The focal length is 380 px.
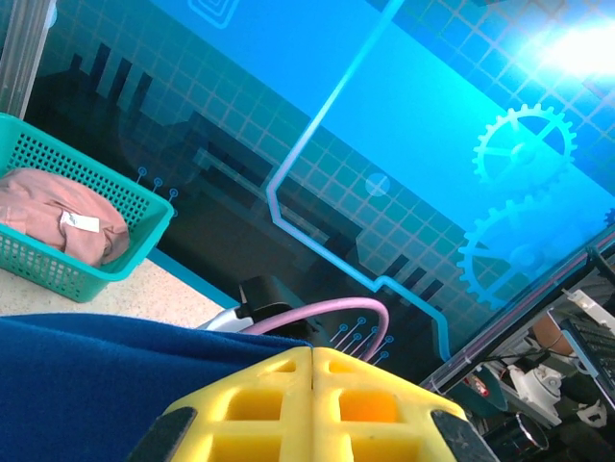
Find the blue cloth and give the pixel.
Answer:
(87, 384)

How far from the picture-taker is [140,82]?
2.181 ft

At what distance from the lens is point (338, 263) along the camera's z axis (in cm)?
74.2

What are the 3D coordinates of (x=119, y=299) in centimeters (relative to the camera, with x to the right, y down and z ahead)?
(-32.0, 11.8, 63.4)

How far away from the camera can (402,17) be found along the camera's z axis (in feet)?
1.82

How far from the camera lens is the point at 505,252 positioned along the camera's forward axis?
2.223ft

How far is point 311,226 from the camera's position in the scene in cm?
72.0

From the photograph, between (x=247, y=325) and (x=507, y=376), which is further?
(x=507, y=376)

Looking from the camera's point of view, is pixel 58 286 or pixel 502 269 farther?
pixel 502 269

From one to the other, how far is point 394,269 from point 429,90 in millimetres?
326

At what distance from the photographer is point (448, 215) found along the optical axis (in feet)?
2.19

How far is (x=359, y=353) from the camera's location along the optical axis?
0.81 m

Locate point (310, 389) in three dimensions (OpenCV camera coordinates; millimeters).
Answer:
(1, 30, 70)

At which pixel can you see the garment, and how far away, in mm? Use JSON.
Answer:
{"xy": [54, 218], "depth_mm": 603}

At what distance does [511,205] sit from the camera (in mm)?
641

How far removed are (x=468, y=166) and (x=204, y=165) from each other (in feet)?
1.55

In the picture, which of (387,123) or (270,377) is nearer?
(270,377)

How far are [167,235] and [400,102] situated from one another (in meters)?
0.53

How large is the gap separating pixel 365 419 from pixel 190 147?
0.69 metres

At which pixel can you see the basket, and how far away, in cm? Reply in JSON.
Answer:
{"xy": [57, 269], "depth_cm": 53.7}
